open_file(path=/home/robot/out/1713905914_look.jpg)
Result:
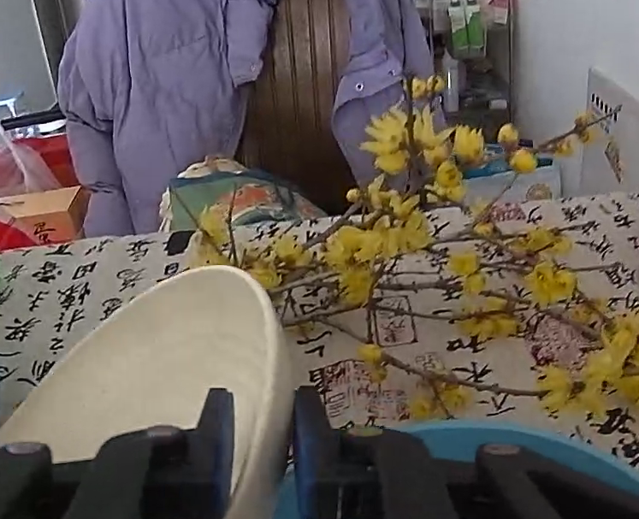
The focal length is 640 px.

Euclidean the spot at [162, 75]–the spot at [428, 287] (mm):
682
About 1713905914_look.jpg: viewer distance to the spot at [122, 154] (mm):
936
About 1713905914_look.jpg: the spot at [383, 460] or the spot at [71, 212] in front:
spot at [383, 460]
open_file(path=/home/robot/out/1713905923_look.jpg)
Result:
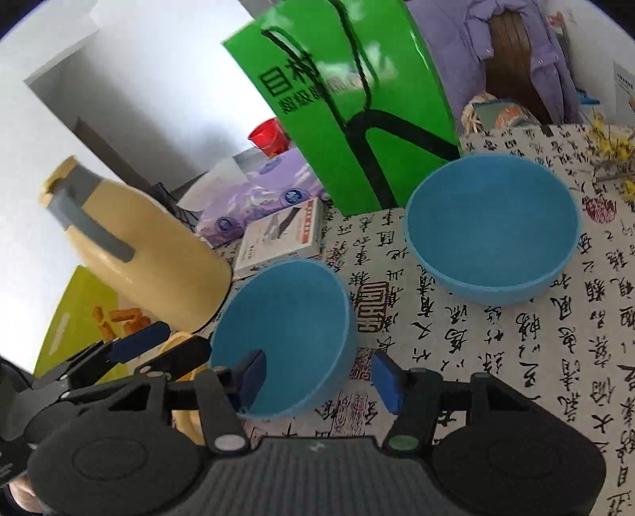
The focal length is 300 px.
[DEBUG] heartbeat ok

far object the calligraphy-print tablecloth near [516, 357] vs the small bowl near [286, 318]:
small bowl
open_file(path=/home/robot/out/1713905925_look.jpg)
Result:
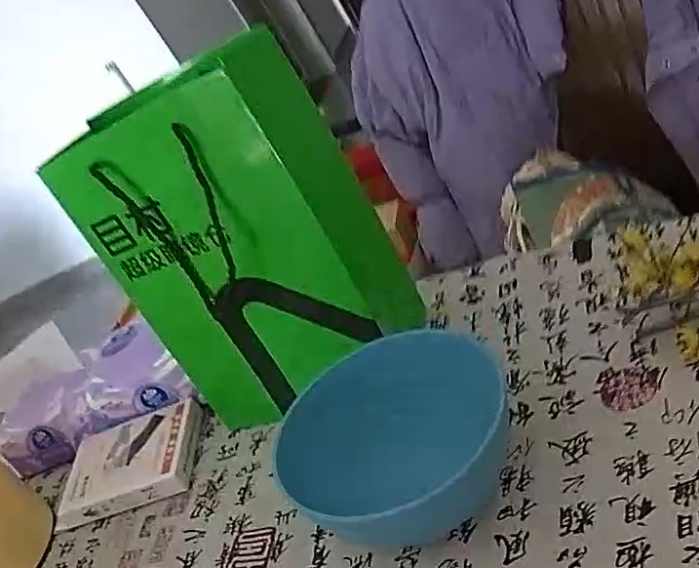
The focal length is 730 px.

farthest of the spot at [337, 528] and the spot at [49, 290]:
spot at [49, 290]
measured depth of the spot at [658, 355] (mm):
451
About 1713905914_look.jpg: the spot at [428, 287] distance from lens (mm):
340
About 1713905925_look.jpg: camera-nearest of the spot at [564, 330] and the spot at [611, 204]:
spot at [564, 330]
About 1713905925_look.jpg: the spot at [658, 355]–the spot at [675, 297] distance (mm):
41
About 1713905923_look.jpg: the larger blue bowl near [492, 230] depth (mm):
246
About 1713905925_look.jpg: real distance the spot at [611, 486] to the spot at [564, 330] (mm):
147
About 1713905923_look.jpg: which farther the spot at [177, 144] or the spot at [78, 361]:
spot at [177, 144]
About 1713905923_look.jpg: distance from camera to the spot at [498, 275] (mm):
228
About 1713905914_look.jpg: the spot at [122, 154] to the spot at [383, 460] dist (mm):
921
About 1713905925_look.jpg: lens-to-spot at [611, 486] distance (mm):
389
